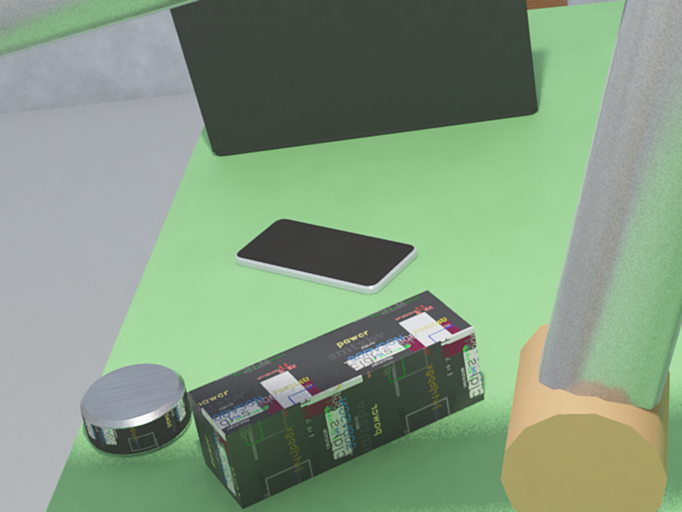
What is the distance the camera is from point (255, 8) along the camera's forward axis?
1630 millimetres

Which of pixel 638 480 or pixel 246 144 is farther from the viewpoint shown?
pixel 246 144

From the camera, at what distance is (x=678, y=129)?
0.82m

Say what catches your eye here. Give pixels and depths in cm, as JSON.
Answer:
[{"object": "box", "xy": [336, 397], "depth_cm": 126.3}, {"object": "can", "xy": [136, 409], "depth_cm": 133.6}]

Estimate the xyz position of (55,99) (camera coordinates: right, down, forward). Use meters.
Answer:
(-0.668, -0.366, 4.003)

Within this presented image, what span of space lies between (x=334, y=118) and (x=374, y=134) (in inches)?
1.83

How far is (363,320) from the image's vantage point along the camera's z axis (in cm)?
133.0

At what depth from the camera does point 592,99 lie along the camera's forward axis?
1745 millimetres

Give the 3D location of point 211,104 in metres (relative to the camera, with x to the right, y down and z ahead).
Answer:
(-0.130, -0.151, 1.719)

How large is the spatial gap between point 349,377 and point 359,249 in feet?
0.98

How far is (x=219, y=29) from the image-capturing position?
1648 mm

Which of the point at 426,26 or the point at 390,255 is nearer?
the point at 390,255

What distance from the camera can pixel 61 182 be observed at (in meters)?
3.67

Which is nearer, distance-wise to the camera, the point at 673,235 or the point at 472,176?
the point at 673,235

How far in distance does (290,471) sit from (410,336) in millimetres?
137

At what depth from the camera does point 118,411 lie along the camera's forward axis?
4.391 feet

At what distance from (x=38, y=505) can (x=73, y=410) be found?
9.86 inches

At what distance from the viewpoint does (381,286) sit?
4.897 ft
